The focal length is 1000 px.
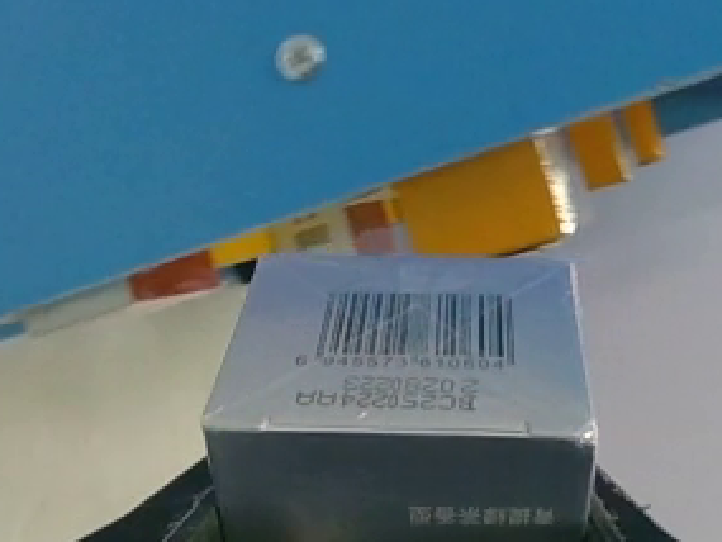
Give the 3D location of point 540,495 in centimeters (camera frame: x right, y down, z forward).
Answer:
(2.1, 2.5, 11.1)

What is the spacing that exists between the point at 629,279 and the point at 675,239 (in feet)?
0.166

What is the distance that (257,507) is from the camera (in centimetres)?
11.7

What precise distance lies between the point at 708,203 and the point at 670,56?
642 mm

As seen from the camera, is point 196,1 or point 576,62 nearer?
point 576,62

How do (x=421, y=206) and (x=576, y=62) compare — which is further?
(x=421, y=206)

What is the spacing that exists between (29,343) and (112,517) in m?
0.103

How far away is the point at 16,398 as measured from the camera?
507mm

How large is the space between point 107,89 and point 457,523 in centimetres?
18.7

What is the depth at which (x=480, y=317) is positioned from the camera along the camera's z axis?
12.5 centimetres

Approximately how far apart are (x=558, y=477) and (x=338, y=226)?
0.366 metres

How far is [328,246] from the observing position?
1.555 feet

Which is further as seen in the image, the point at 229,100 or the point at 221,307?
the point at 221,307

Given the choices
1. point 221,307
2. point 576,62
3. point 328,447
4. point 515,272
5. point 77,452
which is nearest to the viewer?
point 328,447

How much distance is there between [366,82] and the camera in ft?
0.792

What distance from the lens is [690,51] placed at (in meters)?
0.213

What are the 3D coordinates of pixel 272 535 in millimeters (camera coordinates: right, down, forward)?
(-11, 32, 119)

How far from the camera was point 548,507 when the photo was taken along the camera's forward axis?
111 millimetres

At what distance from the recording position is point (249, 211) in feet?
0.846

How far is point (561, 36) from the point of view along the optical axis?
22.3 centimetres

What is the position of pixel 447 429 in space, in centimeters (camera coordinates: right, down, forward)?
(1.0, 1.7, 10.8)

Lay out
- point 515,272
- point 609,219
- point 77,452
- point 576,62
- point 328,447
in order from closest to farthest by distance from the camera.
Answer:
1. point 328,447
2. point 515,272
3. point 576,62
4. point 77,452
5. point 609,219
